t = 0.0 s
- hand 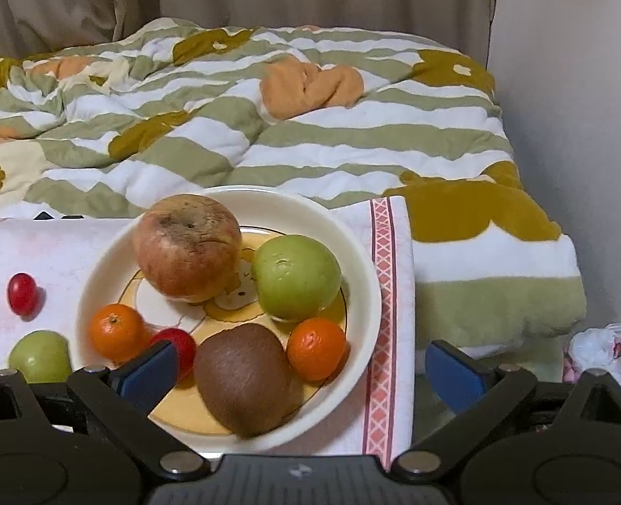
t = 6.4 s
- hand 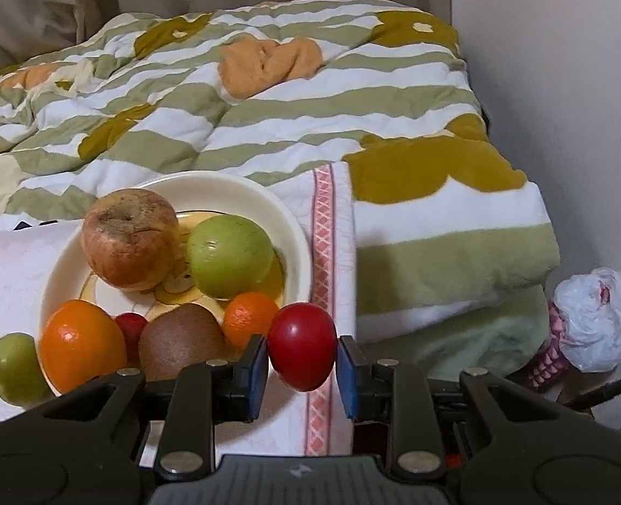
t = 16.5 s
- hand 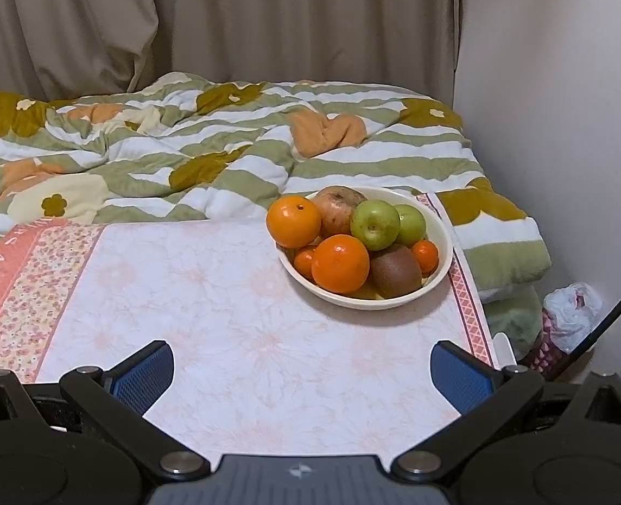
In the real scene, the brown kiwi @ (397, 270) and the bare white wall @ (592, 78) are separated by 0.685 m, point to point.
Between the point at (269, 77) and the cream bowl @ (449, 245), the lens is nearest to the cream bowl @ (449, 245).
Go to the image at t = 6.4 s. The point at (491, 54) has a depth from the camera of 0.852 m.
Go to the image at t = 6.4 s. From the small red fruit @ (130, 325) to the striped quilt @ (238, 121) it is 0.567 m.
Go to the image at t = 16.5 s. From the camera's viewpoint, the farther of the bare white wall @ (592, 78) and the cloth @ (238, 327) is the bare white wall.
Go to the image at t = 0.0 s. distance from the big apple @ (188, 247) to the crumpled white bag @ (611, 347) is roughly 0.622 m
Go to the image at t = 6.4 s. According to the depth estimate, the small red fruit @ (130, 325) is 0.238 m from the camera.
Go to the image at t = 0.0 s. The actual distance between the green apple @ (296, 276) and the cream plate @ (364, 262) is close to 0.049 m.
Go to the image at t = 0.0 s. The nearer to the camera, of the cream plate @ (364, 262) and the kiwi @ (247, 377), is the kiwi.
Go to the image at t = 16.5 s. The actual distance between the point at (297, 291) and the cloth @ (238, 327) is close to 0.077 m.
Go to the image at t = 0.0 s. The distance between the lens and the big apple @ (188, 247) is 0.230 m.
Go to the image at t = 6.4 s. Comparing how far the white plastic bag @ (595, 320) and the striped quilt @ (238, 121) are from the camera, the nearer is the white plastic bag.
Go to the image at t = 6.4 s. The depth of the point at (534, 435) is 0.059 m.
